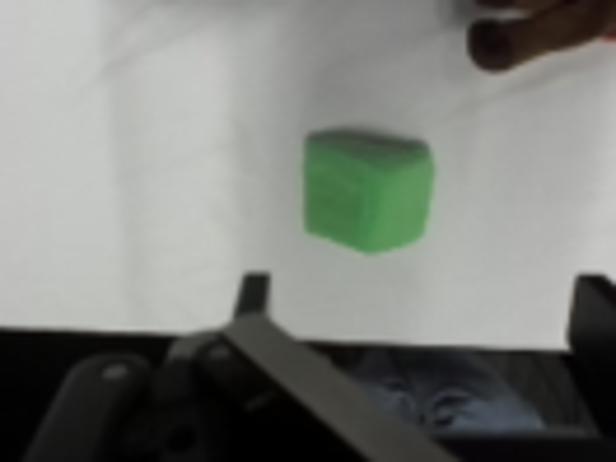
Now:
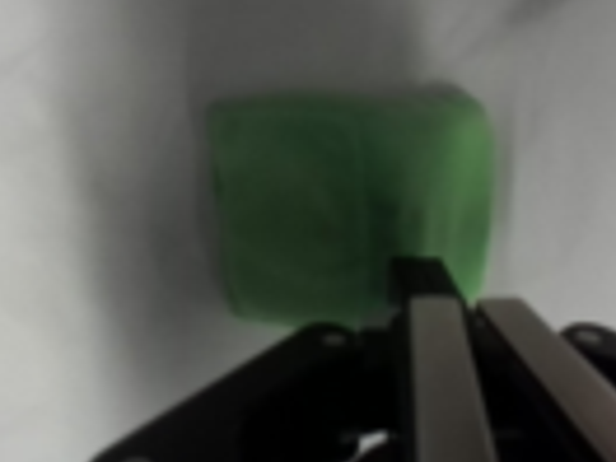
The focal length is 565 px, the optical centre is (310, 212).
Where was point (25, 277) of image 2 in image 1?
[222, 201]
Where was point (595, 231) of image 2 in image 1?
[485, 214]
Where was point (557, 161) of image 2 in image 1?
[469, 179]
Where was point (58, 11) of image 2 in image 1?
[252, 95]
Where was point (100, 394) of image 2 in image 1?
[245, 255]
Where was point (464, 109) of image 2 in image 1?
[417, 158]
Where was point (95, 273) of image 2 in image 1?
[251, 203]
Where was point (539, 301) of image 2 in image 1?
[454, 244]
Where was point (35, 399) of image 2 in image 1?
[217, 253]
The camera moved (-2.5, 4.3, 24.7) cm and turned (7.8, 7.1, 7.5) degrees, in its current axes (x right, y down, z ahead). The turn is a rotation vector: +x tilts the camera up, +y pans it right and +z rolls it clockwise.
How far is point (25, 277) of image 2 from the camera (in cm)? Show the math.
In image 1: (222, 201)
Lens distortion: small
Corrected for the turn = (222, 201) rotated by (-7.8, -7.1, -7.5) degrees = (152, 296)
Parallax in x = 152 - 25 = 127 px
Pixels from centre = 152 - 310 = -158 px
Depth = (focal length * move right - pixels from centre * move ahead) / parallax = (565 * (-2.5) - (-158) * 24.7) / 127 = (-1412.5 - (-3902.6)) / 127 = 2490.1 / 127 = 19.6 cm
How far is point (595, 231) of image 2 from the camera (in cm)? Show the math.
In image 1: (485, 214)
Lens distortion: small
Corrected for the turn = (485, 214) rotated by (-7.8, -7.1, -7.5) degrees = (416, 272)
Parallax in x = 416 - 595 = -179 px
Pixels from centre = 416 - 310 = 106 px
Depth = (focal length * move right - pixels from centre * move ahead) / parallax = (565 * (-2.5) - 106 * 24.7) / (-179) = (-1412.5 - 2618.2) / (-179) = -4030.7 / (-179) = 22.5 cm
